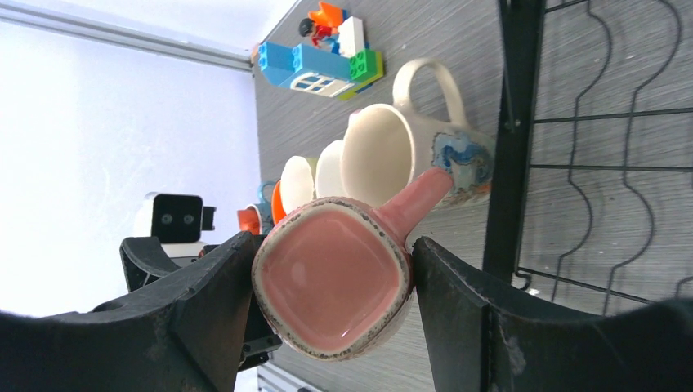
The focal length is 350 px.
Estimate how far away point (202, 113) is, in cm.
82.9
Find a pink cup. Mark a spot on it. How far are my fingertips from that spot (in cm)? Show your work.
Where the fingertips would meet: pixel (334, 243), depth ≈ 14.9 cm
Pink cup: pixel (333, 281), depth ≈ 12.2 cm
Forward = object depth - fingertip depth = 12.2 - 14.9 = -2.7 cm
Right of the fingertips ≈ 0.0 cm
Down from the fingertips ≈ 1.0 cm
Total distance = √(forward² + right² + down²) = √((-2.7)² + 0.0² + 1.0²) = 2.9 cm
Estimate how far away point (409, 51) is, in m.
0.44
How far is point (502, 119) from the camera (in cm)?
26.9
